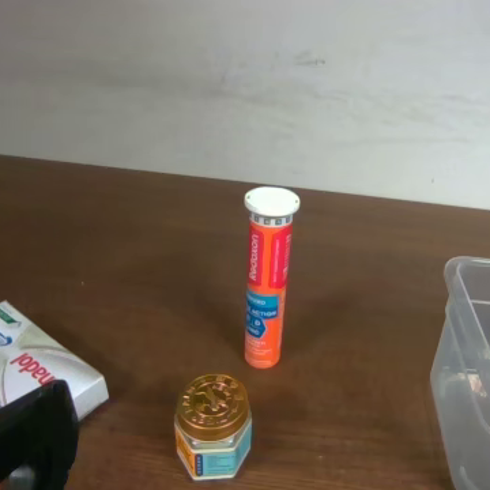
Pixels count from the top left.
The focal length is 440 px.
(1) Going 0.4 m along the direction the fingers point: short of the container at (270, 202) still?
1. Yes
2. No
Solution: 2.
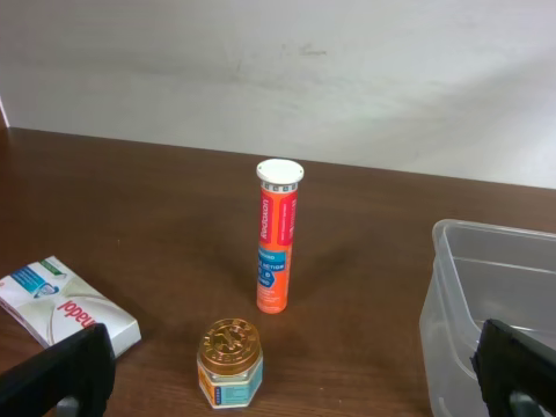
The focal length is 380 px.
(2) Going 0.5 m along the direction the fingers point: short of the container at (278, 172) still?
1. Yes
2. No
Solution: 2.
